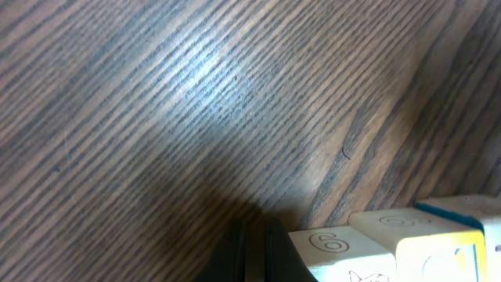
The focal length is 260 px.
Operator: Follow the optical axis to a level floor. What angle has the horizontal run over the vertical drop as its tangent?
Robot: 6 degrees.
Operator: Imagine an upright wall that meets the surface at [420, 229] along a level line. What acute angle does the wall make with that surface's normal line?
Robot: 89 degrees.
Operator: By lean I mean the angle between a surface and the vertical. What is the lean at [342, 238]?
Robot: 0 degrees.
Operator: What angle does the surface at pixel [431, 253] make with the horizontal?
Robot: 1 degree.
